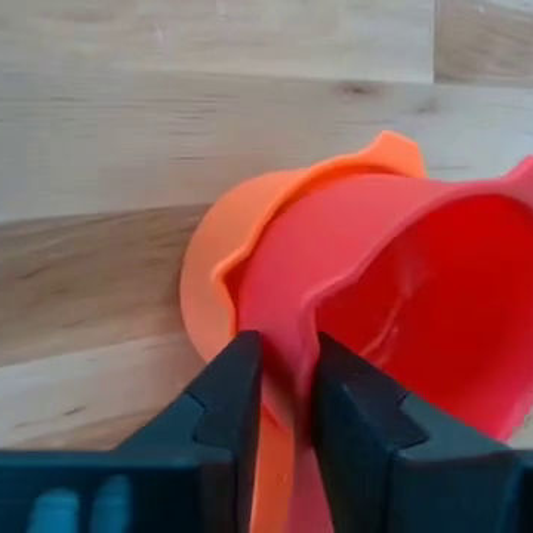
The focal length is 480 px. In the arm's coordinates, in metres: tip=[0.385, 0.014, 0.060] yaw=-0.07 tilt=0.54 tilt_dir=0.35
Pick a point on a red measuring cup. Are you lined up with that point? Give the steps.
Red measuring cup: at (409, 265)
Spot straight below the gripper: (198, 311)
Error right in the picture ≈ 0.054 m
Error up in the picture ≈ 0.015 m
Picture right, in the arm's axes = (cos(yaw), sin(yaw)) = (cos(-0.07), sin(-0.07)) = (0.998, -0.070)
Picture up, in the arm's axes = (-sin(yaw), cos(yaw)) = (0.070, 0.998)
Move = error right × picture right + error up × picture up = 0.054 × (0.998, -0.070) + 0.015 × (0.070, 0.998) = (0.055, 0.011) m
New position = tip + move = (0.385, 0.014) + (0.055, 0.011) = (0.440, 0.025) m
Distance to move = √(0.055² + 0.011²) = 0.056 m
Lined up (within 0.02 m)? 0.056 ≥ 0.02, so no
